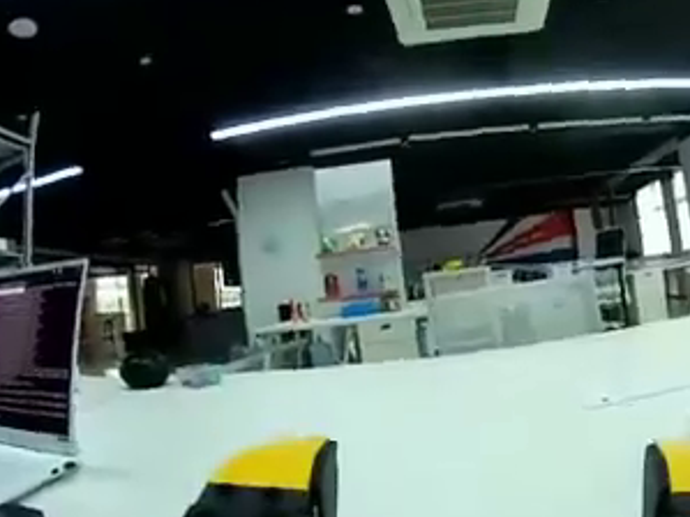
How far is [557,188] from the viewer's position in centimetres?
522.5

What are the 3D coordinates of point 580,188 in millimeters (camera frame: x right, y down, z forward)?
(2713, -813, 5161)

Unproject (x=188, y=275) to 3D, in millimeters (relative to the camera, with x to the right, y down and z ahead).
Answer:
(-1876, 219, 5583)

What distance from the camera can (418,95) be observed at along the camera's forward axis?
4030 mm

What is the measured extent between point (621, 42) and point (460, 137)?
2447mm

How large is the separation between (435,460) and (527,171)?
17.599ft

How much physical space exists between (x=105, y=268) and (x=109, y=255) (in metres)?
0.213

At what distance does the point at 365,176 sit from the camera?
14.796ft

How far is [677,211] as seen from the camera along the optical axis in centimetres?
477.0

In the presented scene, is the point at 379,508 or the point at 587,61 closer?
the point at 379,508

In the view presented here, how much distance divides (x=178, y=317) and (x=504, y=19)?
457.8 centimetres

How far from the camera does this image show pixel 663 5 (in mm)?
2490

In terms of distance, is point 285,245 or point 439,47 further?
point 285,245

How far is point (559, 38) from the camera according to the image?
10.119 feet

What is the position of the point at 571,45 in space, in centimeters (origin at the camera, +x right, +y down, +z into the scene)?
(166.3, -164.8, 318.3)

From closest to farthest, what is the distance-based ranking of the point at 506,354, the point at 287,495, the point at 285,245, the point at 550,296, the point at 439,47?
the point at 287,495 → the point at 506,354 → the point at 550,296 → the point at 439,47 → the point at 285,245

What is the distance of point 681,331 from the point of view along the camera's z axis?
2.813ft

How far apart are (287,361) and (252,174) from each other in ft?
8.696

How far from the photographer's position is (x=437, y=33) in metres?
2.800

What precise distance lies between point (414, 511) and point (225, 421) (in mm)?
474

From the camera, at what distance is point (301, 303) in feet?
17.813

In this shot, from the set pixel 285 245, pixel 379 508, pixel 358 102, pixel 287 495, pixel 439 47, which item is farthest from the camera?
pixel 285 245

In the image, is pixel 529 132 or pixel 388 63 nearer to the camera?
pixel 388 63
